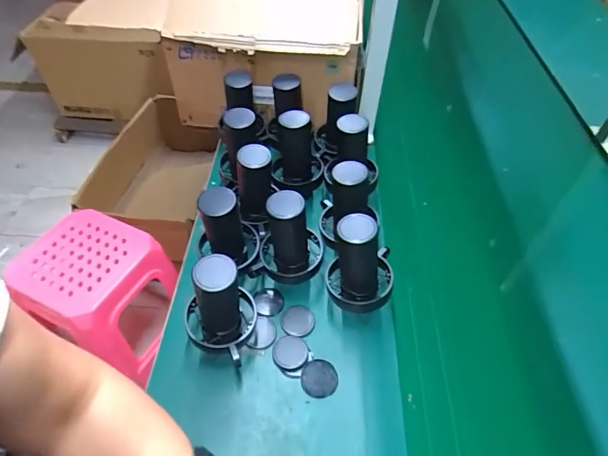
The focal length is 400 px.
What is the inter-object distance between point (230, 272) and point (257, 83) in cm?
51.7

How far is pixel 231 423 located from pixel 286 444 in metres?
0.08

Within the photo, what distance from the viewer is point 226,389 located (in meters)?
0.55

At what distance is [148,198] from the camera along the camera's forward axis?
178.8 centimetres

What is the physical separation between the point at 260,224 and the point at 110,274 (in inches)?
20.92

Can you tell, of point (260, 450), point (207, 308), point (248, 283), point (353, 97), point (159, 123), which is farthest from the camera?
point (159, 123)

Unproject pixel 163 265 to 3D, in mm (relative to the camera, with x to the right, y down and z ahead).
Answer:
(-396, 105, 1119)

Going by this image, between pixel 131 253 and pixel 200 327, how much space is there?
559mm

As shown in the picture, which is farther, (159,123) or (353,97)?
(159,123)

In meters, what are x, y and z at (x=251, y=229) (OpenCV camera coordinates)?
(-0.086, 0.003, 0.661)

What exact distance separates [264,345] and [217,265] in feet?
0.58

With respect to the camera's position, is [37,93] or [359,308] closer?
[359,308]

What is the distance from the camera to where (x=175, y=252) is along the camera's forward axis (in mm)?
1293

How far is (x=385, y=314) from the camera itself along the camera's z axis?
2.067ft

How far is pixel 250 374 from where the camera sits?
560 millimetres

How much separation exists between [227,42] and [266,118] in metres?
0.20

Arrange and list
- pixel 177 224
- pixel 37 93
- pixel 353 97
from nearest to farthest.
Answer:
pixel 353 97 → pixel 177 224 → pixel 37 93

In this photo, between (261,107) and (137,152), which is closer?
(261,107)

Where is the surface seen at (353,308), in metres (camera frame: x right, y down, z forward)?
(0.072, 0.116, 0.581)

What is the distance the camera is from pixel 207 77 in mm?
842

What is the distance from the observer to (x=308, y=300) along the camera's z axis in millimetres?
646

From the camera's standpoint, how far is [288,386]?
554mm

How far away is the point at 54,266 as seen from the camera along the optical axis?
100.5cm
